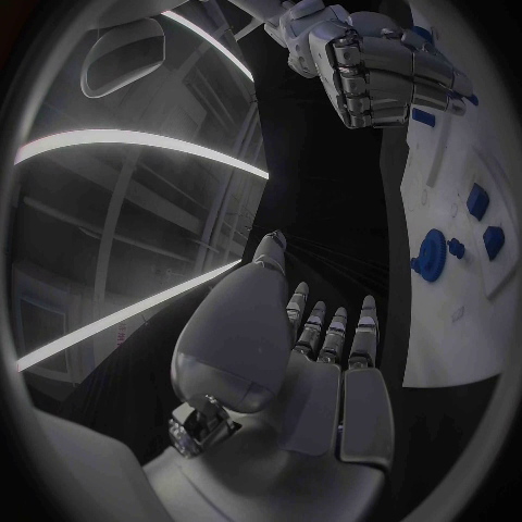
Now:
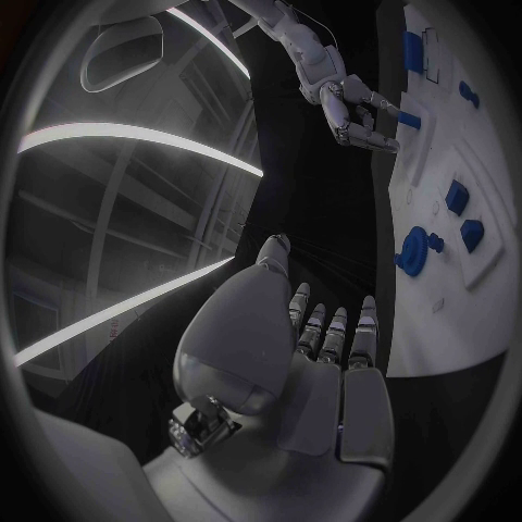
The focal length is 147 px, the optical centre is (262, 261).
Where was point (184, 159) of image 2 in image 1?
[189, 163]
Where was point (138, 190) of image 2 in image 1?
[144, 195]
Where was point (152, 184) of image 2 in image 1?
[158, 189]
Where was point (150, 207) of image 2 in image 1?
[157, 211]
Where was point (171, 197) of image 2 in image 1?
[177, 201]
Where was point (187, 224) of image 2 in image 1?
[194, 228]
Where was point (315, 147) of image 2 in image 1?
[321, 147]
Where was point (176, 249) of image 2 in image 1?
[183, 253]
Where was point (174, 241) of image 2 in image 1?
[181, 246]
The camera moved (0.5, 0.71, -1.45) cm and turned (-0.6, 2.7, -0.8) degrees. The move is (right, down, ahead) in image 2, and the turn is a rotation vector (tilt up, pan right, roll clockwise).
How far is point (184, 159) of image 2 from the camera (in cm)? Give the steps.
In image 1: (189, 163)
Lens distortion: too large to triangulate
Estimated depth ≈ 183.3 cm
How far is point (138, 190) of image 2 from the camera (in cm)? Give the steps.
In image 1: (144, 195)
Lens distortion: too large to triangulate
Estimated depth ≈ 139.8 cm
